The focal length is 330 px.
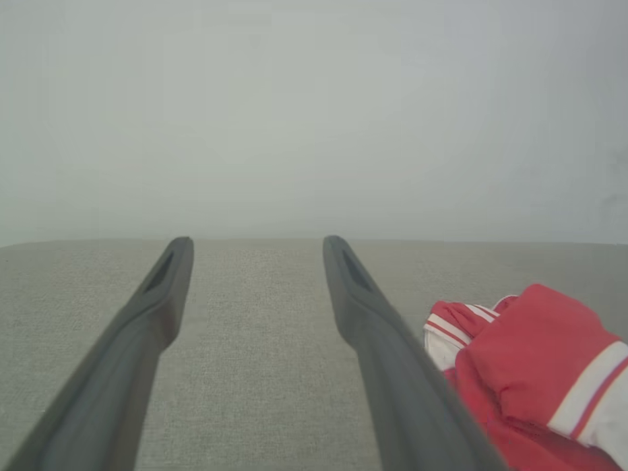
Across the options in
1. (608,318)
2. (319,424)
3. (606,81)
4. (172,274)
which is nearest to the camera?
(172,274)

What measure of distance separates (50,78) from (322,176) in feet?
1.545

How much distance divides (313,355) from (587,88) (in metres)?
0.686

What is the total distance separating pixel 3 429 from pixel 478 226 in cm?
76.9

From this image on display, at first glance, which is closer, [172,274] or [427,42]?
[172,274]

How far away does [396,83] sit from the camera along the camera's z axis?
1.804 ft

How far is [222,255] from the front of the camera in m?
0.419

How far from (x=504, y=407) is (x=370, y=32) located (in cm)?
50.9

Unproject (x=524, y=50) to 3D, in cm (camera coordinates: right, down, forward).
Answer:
(34.4, -30.4, 56.3)

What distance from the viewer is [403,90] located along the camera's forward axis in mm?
557

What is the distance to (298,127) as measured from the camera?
0.554m

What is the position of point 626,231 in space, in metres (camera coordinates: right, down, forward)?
(0.691, -0.009, 0.791)

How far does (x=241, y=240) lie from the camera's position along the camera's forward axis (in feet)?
1.531

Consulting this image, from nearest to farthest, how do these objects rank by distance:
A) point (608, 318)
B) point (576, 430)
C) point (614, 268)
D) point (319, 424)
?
point (576, 430), point (319, 424), point (608, 318), point (614, 268)

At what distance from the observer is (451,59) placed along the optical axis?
54.7 cm

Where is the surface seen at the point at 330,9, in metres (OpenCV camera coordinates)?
(0.025, -0.338, 0.480)

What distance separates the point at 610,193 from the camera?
733 mm

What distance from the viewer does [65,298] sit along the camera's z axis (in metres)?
0.313

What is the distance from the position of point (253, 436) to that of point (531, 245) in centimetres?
50.1

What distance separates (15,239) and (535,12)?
99.3 centimetres

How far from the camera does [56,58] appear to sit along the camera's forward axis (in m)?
0.435

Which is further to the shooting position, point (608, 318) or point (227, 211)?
point (227, 211)

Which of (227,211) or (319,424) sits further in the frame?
(227,211)
